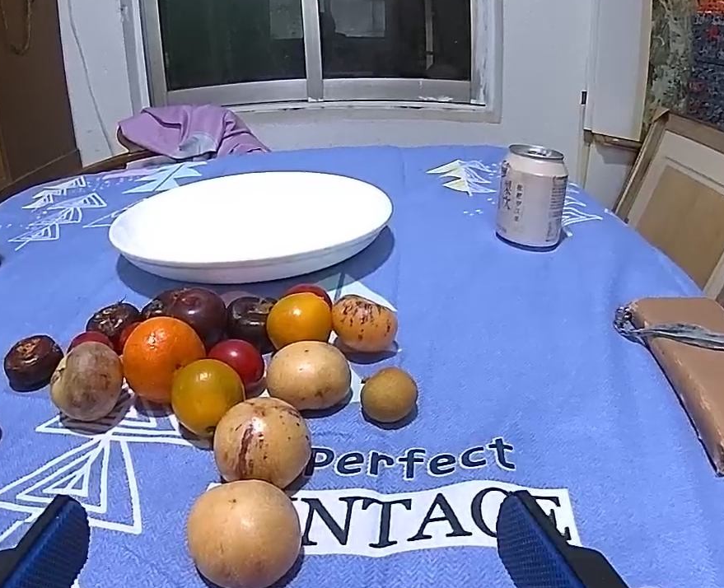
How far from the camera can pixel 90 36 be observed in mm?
1322

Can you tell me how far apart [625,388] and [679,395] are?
3.9 cm

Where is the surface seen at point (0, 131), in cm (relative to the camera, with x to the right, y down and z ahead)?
(-94.8, -47.9, 106.9)

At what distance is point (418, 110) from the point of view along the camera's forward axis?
151.8cm

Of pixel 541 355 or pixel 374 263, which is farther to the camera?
pixel 374 263

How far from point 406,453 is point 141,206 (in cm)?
38.4

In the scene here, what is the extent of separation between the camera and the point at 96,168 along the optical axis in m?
1.201

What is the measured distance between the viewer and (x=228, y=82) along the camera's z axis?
5.212 ft

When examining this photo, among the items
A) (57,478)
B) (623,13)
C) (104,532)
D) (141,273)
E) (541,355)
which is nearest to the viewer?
(104,532)

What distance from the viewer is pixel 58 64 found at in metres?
1.304

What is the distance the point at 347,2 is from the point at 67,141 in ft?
3.334

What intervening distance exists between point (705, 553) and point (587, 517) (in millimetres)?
66

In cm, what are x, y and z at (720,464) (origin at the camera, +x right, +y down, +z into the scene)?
(19.8, 8.3, 21.3)

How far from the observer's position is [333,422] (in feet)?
0.828

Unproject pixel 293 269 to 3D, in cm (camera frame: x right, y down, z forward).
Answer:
(-4.9, -1.8, 36.4)

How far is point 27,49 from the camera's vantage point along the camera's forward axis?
112.2 centimetres

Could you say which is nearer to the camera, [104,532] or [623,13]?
[104,532]

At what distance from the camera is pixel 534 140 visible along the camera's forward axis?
5.067ft

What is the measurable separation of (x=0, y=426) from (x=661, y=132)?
5.659 ft

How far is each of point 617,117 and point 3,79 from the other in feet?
6.025

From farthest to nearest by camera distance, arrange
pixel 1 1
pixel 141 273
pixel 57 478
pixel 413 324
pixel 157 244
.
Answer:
pixel 1 1, pixel 157 244, pixel 141 273, pixel 413 324, pixel 57 478

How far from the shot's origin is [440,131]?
60.77 inches

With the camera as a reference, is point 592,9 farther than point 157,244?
Yes
